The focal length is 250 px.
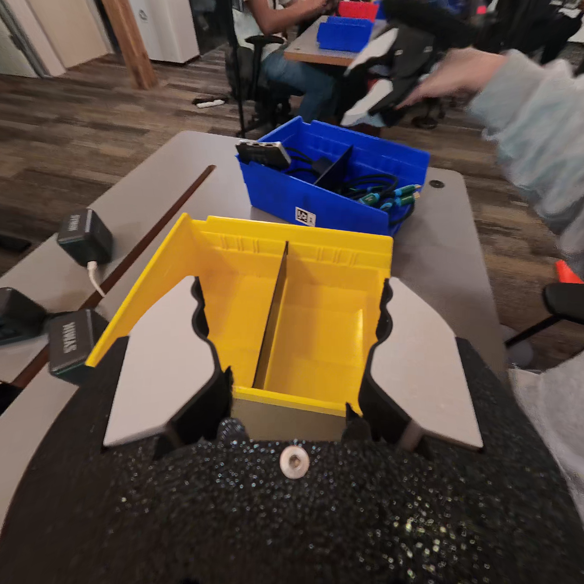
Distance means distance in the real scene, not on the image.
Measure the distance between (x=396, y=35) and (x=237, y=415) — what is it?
520mm

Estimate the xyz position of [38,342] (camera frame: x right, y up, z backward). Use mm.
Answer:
(-338, -68, -327)

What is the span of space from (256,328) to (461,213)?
486 millimetres

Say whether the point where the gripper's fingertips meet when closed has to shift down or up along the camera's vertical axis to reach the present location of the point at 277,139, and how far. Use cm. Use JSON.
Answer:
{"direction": "up", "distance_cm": 29.7}

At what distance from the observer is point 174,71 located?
324.5 centimetres

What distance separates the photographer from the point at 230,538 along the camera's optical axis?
0.040m

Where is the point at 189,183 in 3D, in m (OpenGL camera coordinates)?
(-0.230, 0.243, -0.548)

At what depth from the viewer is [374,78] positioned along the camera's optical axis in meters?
0.455

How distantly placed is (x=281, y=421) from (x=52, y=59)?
494.2cm

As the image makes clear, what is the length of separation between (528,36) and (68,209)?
470.2 cm

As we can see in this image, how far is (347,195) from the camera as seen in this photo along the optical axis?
20.32 inches

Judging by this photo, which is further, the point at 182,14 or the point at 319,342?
the point at 182,14

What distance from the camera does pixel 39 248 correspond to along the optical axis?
426 mm

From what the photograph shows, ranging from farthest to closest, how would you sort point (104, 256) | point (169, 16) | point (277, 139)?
point (169, 16)
point (277, 139)
point (104, 256)

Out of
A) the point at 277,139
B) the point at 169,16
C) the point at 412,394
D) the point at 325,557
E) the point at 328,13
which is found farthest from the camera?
the point at 169,16

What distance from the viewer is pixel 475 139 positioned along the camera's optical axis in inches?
91.85

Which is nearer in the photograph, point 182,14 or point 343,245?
point 343,245

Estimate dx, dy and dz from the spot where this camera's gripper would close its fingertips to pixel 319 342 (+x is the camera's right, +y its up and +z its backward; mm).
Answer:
(37, -78, -192)

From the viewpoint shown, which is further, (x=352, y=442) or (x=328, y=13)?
(x=328, y=13)

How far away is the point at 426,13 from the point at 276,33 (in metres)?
1.891

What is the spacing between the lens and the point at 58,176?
1.800 meters

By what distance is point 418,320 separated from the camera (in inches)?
3.65

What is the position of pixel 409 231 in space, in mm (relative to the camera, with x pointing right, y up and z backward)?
(227, 117, -473)

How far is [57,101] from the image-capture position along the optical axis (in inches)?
102.43

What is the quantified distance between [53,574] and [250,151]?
452 millimetres

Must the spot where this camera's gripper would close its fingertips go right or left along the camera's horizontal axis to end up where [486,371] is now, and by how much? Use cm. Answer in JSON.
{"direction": "right", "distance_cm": 5.7}

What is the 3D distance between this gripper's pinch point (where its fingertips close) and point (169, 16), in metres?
4.684
